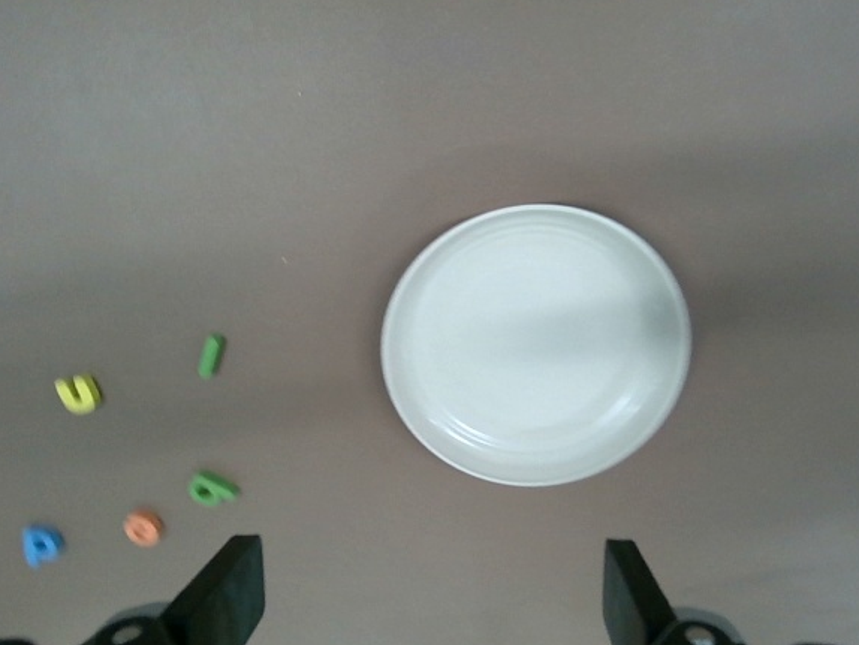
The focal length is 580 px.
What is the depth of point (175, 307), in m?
0.396
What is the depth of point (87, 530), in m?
0.468
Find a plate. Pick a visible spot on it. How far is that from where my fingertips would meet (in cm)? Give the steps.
Where the fingertips would meet: at (438, 551), depth ≈ 16.4 cm
Plate: at (537, 338), depth ≈ 39.7 cm
Ahead = object depth - fingertip depth = 39.7 - 16.4 = 23.3 cm
Right of the fingertips ≈ 5.3 cm
Down from the fingertips ≈ -6.1 cm
Total distance = sqrt(ahead^2 + right^2 + down^2) = sqrt(23.3^2 + 5.3^2 + (-6.1)^2) = 24.7 cm
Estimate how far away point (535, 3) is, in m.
0.326
